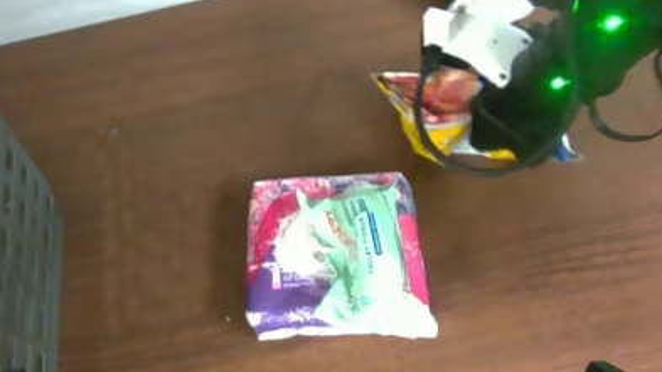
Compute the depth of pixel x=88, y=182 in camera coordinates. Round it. 53 cm
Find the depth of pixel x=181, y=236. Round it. 49 cm
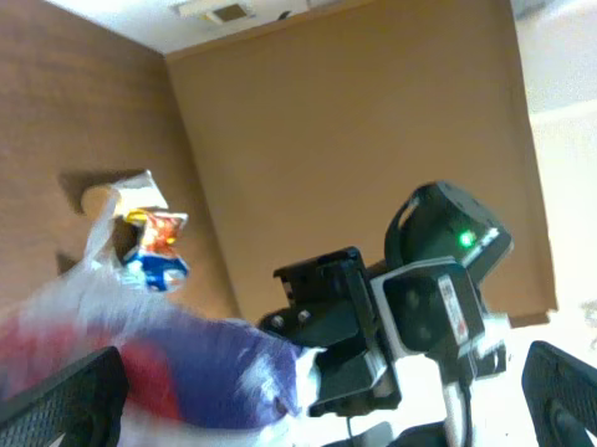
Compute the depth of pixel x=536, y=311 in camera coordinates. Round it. 96 cm
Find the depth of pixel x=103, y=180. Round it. 65 cm
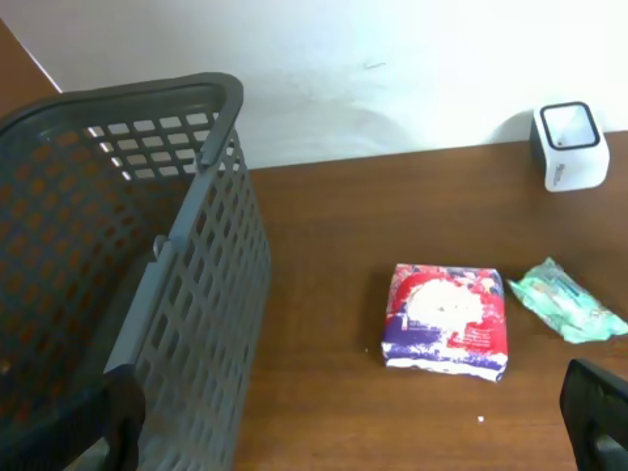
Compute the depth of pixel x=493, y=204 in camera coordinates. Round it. 63 cm
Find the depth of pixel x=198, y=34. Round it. 66 cm
